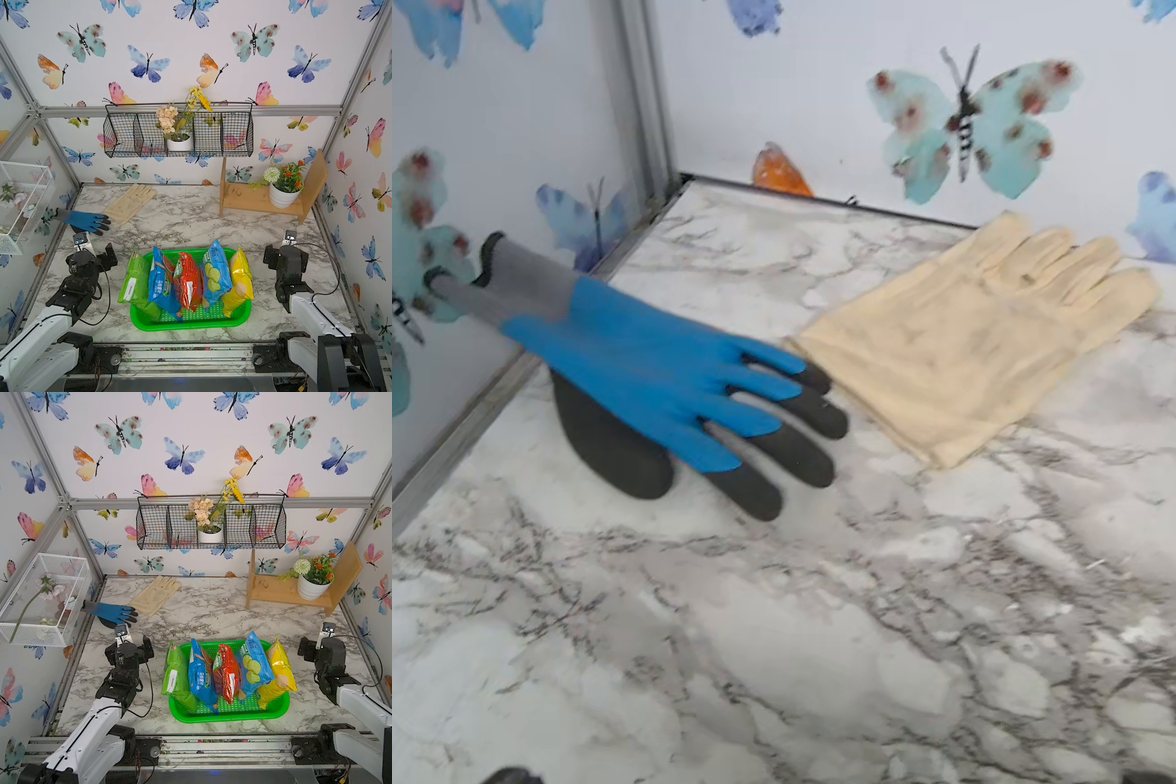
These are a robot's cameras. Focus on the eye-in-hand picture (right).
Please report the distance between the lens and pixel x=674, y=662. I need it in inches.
Maybe 9.7 inches.
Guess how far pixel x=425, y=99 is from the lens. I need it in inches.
It's roughly 15.0 inches from the lens.
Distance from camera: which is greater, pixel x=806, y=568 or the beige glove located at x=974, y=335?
I think the beige glove located at x=974, y=335.
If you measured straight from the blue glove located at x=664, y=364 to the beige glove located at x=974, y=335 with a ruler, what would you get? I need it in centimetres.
~18.8 centimetres
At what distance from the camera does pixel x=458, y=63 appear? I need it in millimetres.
Depth: 399 millimetres.
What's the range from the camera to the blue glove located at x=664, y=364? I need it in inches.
Roughly 13.2 inches from the viewpoint.
